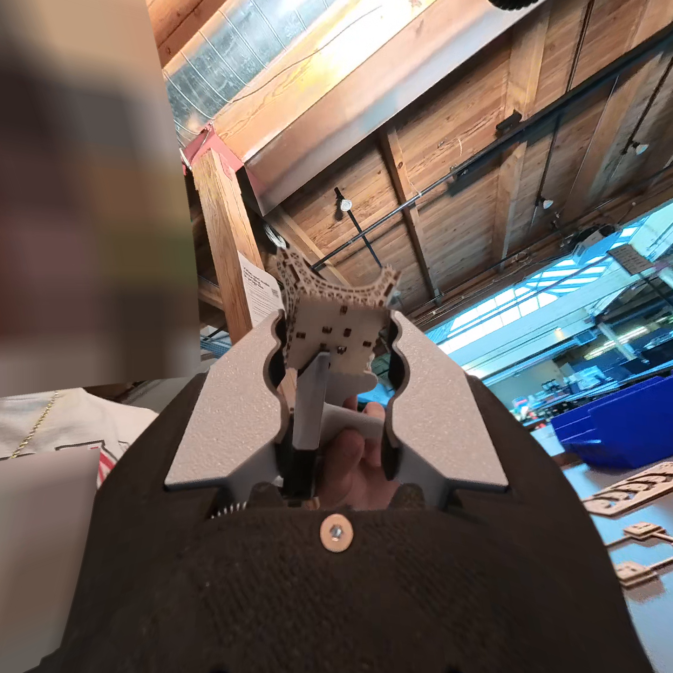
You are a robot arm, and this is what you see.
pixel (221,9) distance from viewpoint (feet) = 4.1
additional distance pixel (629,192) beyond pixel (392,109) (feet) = 10.6
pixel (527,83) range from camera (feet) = 8.1
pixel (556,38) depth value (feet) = 8.2
